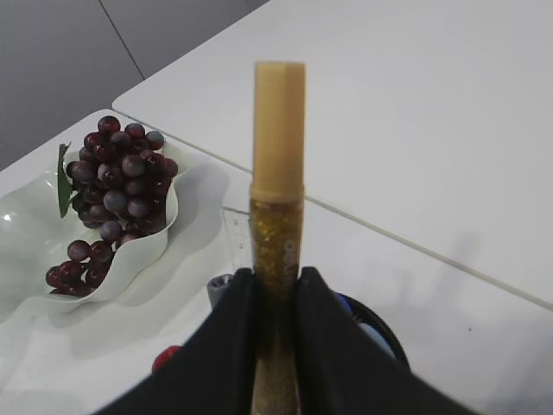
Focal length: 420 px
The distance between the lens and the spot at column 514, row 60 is 45.0 cm.
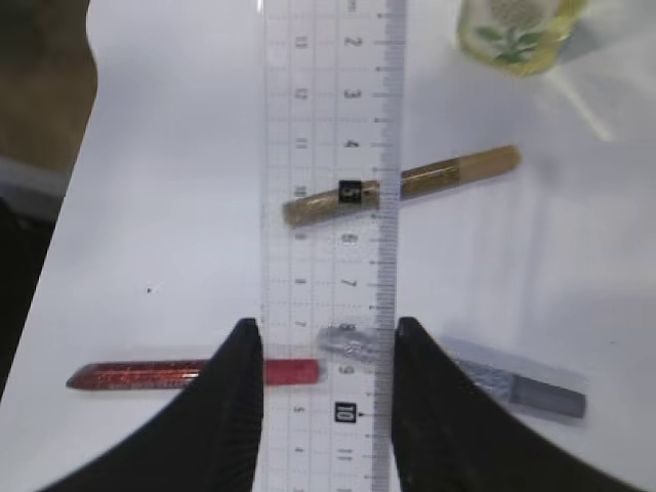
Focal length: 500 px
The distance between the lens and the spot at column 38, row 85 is 122.5 cm.
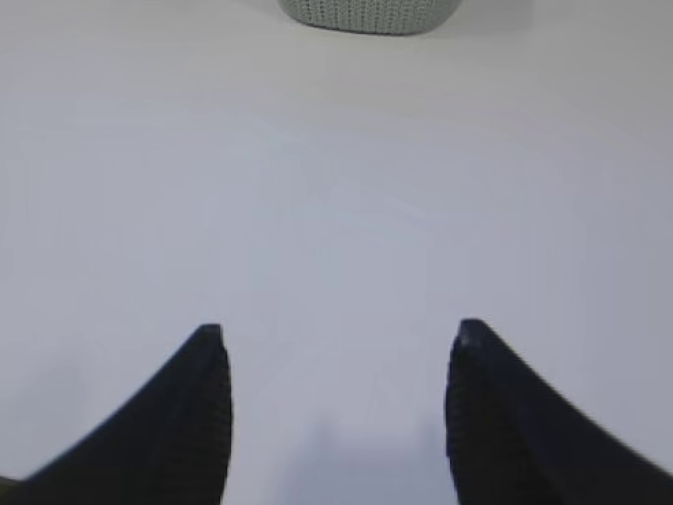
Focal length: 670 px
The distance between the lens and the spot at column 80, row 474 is 7.6 cm.
